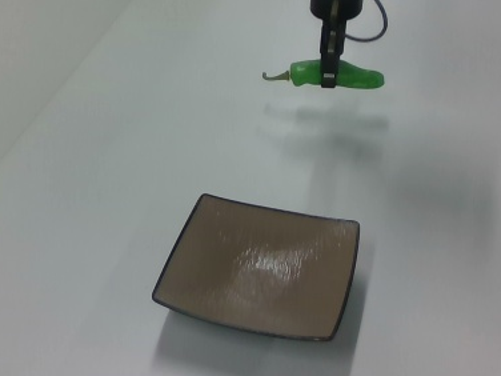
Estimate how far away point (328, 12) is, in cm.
116.8
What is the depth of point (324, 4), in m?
1.164
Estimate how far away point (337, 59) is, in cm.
118.7
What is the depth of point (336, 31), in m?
1.185
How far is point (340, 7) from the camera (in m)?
1.157
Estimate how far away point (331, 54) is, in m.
1.180
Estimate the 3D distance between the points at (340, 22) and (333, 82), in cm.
11.8
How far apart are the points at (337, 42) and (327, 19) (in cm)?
4.2
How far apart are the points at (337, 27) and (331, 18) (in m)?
0.018
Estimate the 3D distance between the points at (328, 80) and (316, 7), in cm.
12.9
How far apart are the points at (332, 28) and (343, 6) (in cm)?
4.0
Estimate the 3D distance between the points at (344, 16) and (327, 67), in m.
0.085
